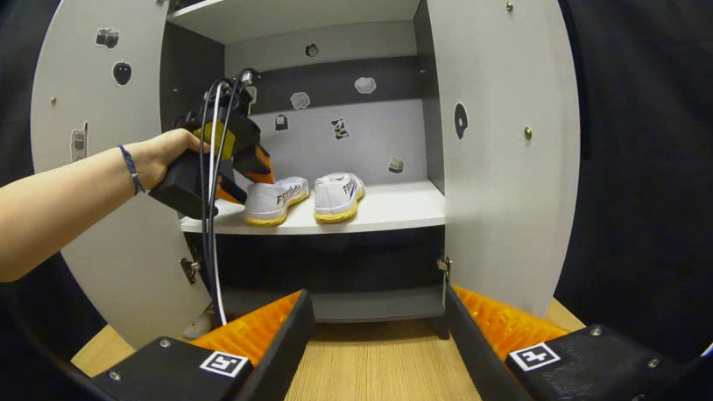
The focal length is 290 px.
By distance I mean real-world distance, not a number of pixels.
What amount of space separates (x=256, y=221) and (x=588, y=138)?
0.987 meters

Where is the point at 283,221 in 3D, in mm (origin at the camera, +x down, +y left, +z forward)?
(42, 118, 442)

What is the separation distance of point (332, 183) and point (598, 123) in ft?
2.945

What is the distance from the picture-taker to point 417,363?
45.5 cm

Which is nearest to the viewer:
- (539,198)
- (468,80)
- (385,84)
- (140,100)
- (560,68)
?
(560,68)

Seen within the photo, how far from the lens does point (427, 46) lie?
16.37 inches

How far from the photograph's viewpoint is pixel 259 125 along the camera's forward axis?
624 mm

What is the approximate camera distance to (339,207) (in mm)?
404

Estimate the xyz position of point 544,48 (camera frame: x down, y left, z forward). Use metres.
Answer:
(-0.090, -0.102, 0.103)

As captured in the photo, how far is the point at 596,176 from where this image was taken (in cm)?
68.8

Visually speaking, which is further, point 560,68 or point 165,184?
point 165,184

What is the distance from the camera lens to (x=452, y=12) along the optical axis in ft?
0.715

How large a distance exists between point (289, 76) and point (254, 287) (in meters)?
0.550

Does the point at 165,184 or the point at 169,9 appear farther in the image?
the point at 169,9

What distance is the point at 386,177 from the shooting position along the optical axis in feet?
2.144

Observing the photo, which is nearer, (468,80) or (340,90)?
(468,80)

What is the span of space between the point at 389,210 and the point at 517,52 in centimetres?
34.4

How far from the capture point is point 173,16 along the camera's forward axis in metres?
0.329

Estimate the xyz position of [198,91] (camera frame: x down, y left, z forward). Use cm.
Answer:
(-25.0, 34.9, 48.8)

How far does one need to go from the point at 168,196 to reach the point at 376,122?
47.9 cm

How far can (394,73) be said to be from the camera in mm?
571

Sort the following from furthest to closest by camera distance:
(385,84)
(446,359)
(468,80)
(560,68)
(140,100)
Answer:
(385,84), (446,359), (140,100), (468,80), (560,68)

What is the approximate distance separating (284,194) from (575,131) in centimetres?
42.0
